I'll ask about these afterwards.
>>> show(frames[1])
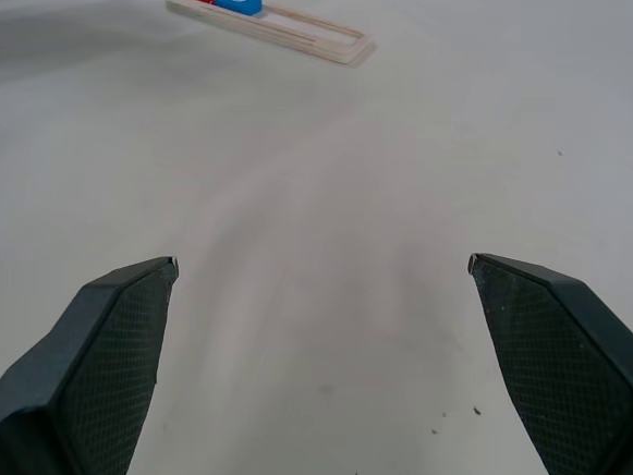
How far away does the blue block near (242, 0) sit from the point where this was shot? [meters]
0.364 metres
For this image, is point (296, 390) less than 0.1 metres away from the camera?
no
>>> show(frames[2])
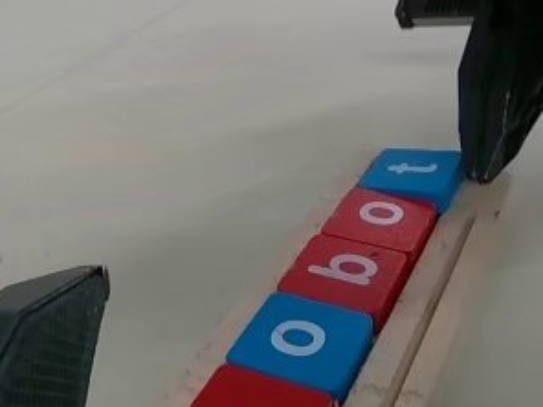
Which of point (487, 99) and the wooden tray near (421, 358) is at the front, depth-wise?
the wooden tray near (421, 358)
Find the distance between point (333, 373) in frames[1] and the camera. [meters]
0.161 metres
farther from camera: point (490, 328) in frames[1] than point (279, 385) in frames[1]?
no
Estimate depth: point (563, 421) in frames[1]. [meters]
0.069 metres
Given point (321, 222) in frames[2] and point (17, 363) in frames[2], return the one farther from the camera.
point (321, 222) in frames[2]
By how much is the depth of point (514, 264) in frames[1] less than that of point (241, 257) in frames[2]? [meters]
0.154 metres
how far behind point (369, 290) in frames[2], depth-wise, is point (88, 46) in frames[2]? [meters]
0.227 metres
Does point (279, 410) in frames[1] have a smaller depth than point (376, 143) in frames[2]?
yes
